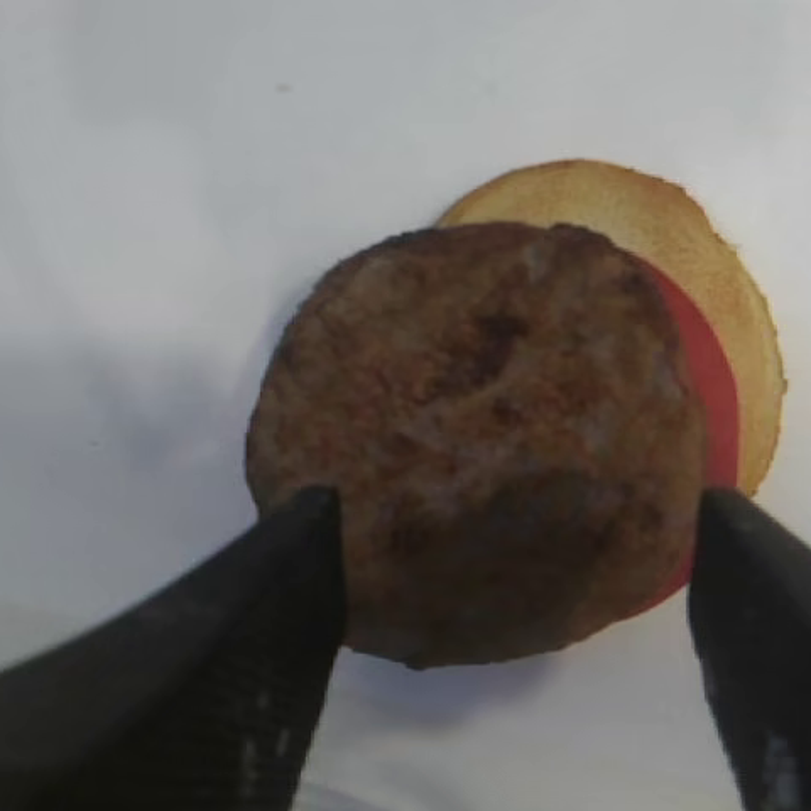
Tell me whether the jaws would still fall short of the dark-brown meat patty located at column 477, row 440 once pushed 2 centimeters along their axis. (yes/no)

Yes.

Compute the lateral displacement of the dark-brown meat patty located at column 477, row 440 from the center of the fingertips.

Left by 0.8 centimeters.

